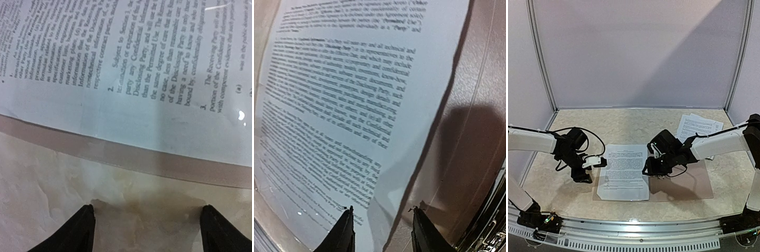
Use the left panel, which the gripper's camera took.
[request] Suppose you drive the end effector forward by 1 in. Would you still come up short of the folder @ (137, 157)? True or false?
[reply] false
